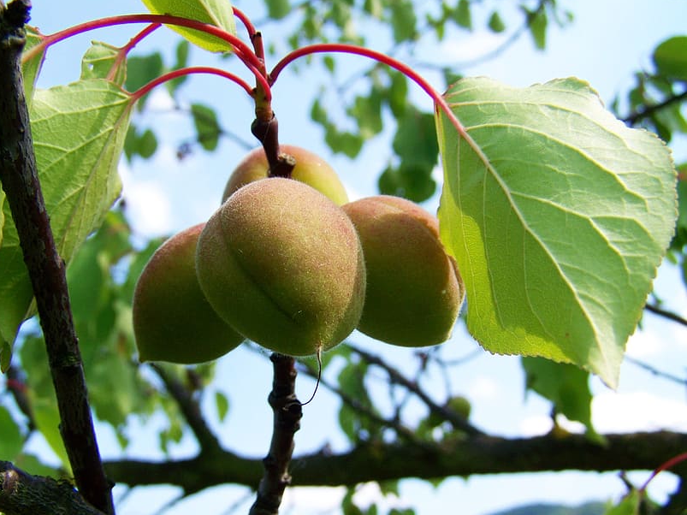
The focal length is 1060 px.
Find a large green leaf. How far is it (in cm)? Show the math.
Position in the image: (552, 219)
Opposite edges: (521, 88), (608, 383)
Apparent size = √((608 - 521)² + (383 - 88)²) = 308 px
True size ≈ 6.8 cm
Depth = focal length · true size / apparent size = 1060 · 6.8 / 308 = 23.4 cm
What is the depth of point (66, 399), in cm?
23.5
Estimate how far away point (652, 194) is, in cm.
22.8
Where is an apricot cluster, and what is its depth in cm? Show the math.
Position in the image: (297, 271)
Opposite edges: (138, 287), (448, 256)
Apparent size = √((448 - 138)² + (287 - 256)²) = 312 px
True size ≈ 7.3 cm
Depth = focal length · true size / apparent size = 1060 · 7.3 / 312 = 24.8 cm
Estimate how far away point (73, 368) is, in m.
0.232
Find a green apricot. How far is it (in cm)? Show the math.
Position in the image: (283, 267)
Opposite edges: (230, 197), (340, 340)
Apparent size = √((340 - 230)² + (340 - 197)²) = 180 px
True size ≈ 4.0 cm
Depth = focal length · true size / apparent size = 1060 · 4.0 / 180 = 23.6 cm
